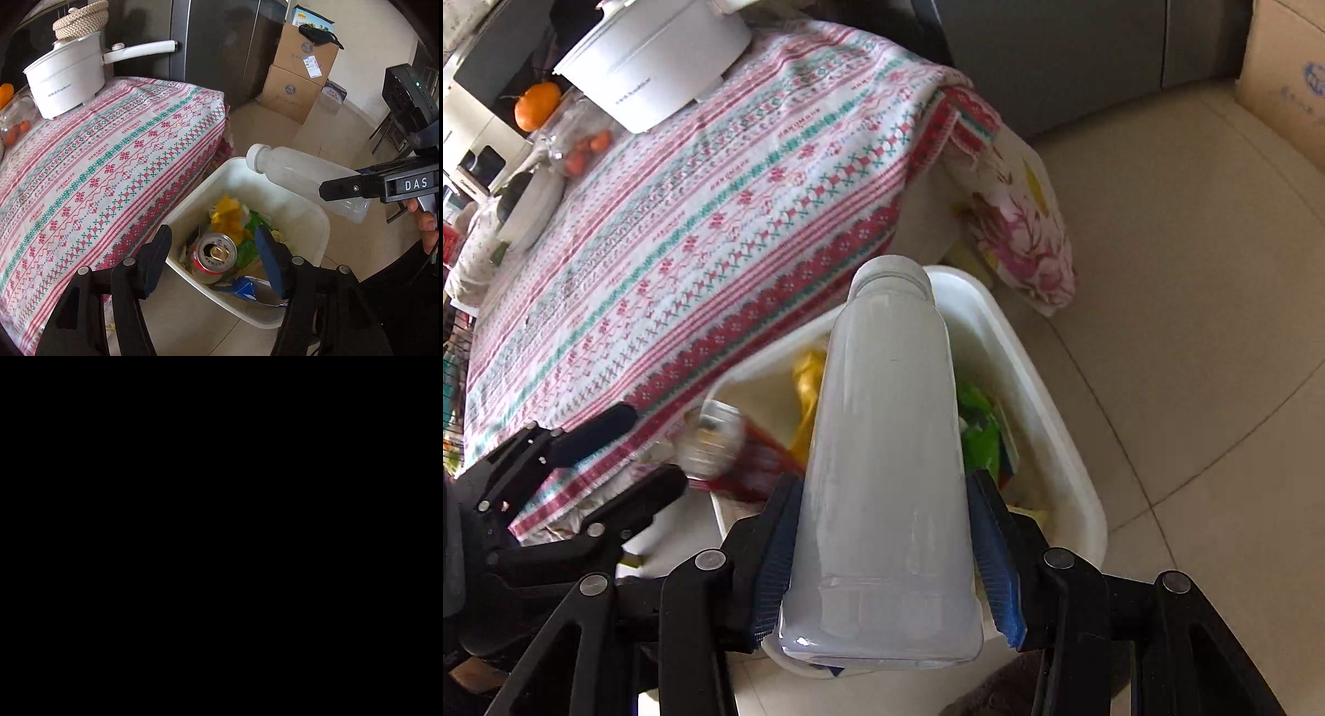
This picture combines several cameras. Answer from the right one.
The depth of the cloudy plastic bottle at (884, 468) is 4 inches.
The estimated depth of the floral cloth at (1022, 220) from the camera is 13 inches.
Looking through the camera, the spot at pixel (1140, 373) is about 17 inches away.
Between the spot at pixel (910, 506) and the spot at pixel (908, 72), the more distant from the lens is the spot at pixel (908, 72).
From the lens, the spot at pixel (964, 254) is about 17 inches away.
